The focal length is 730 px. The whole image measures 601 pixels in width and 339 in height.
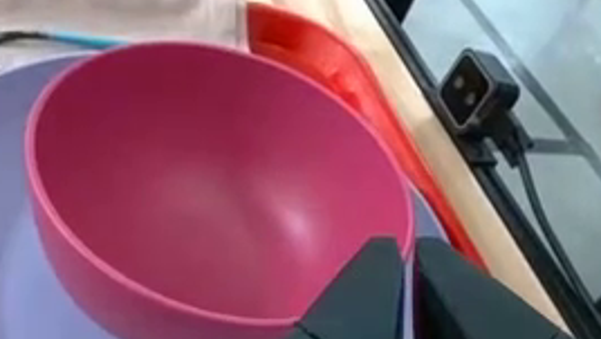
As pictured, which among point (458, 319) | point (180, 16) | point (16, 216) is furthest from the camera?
point (180, 16)

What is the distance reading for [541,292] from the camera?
1.389ft

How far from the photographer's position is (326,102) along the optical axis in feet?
1.111

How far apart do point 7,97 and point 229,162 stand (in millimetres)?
111

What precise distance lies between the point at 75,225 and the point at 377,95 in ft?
0.837

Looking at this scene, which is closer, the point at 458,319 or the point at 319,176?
the point at 458,319

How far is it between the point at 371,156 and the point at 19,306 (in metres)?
0.159

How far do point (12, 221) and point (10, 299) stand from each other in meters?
0.042

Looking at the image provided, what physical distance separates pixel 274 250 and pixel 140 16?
0.675 feet

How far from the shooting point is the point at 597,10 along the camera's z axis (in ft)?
9.976

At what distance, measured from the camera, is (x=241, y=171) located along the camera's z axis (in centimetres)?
35.6

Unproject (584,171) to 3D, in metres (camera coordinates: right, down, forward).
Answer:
(0.815, 0.006, 2.032)

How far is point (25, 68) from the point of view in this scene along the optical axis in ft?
1.192

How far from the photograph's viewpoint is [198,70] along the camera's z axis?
338 mm

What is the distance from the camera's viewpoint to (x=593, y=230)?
1.842m

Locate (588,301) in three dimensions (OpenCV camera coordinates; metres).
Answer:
(0.175, 0.080, 0.432)

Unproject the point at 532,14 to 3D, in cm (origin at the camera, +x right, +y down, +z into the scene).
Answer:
(90.5, -60.3, 275.5)

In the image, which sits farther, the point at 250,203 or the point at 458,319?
the point at 250,203

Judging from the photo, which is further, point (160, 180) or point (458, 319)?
point (160, 180)

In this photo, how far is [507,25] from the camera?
8.558ft

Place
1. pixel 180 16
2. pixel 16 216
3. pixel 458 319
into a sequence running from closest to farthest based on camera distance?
pixel 458 319
pixel 16 216
pixel 180 16

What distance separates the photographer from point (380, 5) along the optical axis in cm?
64.0

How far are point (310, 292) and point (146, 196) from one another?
8.7 cm
